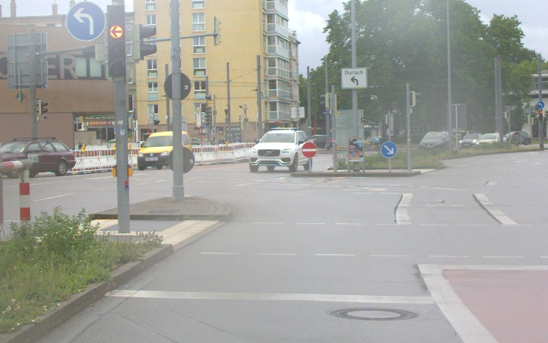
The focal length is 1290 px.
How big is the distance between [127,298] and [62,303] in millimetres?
1725

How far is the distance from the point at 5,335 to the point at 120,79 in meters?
64.6

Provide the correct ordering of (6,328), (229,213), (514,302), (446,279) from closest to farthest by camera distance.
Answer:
(6,328)
(514,302)
(446,279)
(229,213)

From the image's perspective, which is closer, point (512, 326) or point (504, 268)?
point (512, 326)

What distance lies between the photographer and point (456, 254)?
660 inches

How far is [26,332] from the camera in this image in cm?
886

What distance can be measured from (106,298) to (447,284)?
12.1 ft

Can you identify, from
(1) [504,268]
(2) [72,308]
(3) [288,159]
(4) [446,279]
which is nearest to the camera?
(2) [72,308]

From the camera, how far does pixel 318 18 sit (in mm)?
47368

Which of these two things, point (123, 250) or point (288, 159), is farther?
point (288, 159)

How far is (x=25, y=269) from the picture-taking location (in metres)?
12.4

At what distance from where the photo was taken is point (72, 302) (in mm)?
10590

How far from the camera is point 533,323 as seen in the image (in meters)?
10.6

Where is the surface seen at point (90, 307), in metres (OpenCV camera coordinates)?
(-1.53, 1.12, 10.77)

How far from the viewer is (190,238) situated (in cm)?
1876

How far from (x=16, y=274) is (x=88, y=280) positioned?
3.57 ft

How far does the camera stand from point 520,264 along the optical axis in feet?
50.6

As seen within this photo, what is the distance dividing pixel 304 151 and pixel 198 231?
33.8 metres

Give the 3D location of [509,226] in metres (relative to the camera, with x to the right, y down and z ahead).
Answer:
(3.96, 0.92, 21.69)

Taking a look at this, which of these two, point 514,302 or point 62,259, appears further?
point 62,259

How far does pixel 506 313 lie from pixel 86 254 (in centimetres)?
412

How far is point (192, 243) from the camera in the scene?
17.7 meters

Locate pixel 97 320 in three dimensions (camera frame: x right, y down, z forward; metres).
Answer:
(-1.41, 1.18, 10.31)
